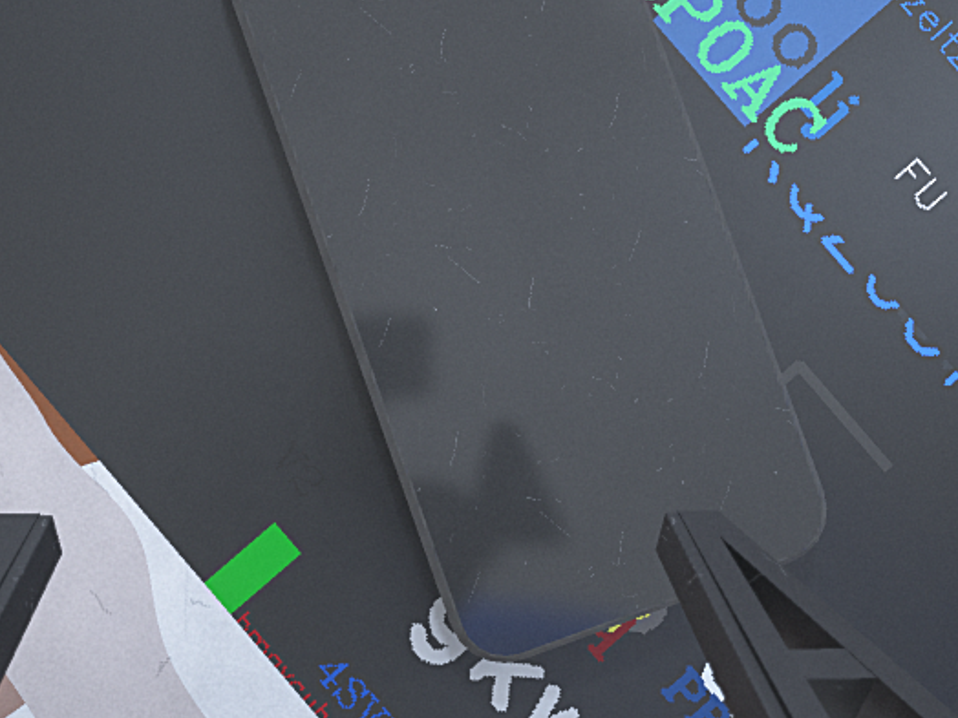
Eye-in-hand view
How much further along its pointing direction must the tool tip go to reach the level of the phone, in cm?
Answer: 6.9
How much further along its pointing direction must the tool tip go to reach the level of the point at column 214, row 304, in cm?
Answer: 7.1
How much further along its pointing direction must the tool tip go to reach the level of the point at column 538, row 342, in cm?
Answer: 6.0
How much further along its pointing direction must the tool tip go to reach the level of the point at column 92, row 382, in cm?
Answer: 6.3
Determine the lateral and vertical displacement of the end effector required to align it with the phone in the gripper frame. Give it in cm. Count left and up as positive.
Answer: (-3.0, 0.5)
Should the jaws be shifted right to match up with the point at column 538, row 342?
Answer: yes
